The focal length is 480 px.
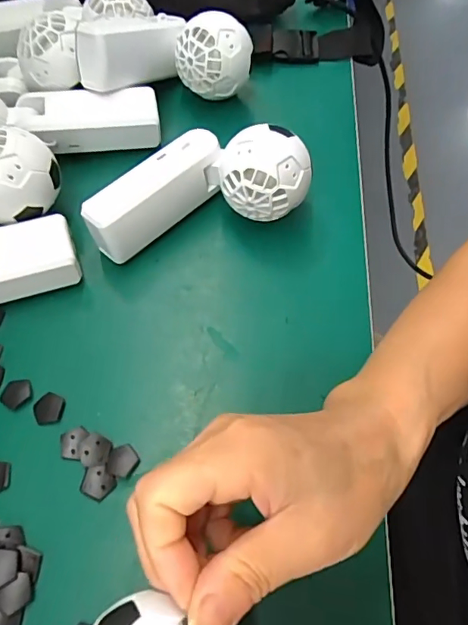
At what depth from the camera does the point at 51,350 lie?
308 millimetres

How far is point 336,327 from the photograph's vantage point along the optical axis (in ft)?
1.043

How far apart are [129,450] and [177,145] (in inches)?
7.94

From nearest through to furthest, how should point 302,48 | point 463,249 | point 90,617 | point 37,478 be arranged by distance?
point 90,617 → point 37,478 → point 463,249 → point 302,48

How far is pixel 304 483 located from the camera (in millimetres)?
174

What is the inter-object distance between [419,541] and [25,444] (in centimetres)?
24.2

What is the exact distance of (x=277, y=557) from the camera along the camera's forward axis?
0.173 meters

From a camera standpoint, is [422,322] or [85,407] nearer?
[422,322]

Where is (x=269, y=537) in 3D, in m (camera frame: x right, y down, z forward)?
(0.013, 0.082, 0.176)

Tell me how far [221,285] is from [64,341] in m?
0.111

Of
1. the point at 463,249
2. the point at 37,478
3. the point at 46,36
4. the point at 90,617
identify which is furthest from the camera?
the point at 46,36

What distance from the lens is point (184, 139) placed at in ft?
1.064

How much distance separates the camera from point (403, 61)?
1.684 meters

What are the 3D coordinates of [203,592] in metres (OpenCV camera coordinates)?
(-0.011, 0.097, 0.167)

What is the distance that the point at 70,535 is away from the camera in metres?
0.258

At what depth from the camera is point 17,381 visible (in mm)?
296

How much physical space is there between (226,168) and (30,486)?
0.756ft

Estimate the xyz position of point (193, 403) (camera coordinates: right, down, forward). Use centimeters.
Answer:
(-2.5, 5.6, 29.2)

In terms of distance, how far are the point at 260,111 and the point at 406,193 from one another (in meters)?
1.016

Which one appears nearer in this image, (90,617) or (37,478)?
(90,617)

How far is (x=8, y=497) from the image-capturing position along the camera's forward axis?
265mm

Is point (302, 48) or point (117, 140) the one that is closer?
point (117, 140)

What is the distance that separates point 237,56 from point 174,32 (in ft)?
0.204
